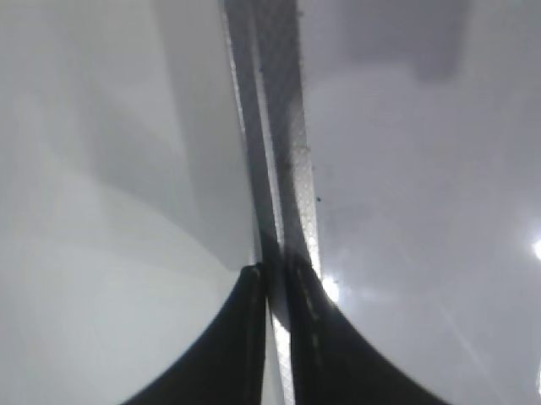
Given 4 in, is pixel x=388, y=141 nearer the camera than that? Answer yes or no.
no
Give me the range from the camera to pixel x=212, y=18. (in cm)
~10.7 cm
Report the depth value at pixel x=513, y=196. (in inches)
~5.7 in
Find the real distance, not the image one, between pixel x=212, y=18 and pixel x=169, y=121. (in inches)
~1.2 in
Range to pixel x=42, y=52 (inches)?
~4.2 in
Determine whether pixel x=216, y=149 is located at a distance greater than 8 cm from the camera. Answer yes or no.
yes
